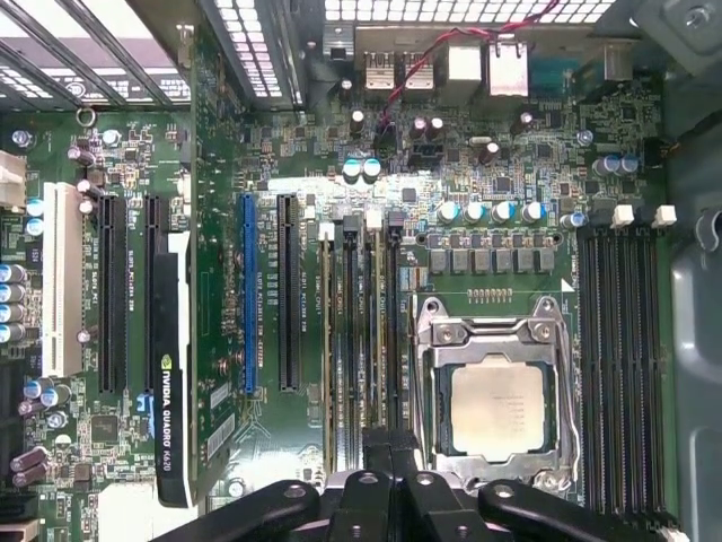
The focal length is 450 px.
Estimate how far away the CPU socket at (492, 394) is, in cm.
21.2
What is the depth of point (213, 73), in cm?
16.0
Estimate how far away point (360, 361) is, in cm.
20.9
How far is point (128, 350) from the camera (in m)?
0.208
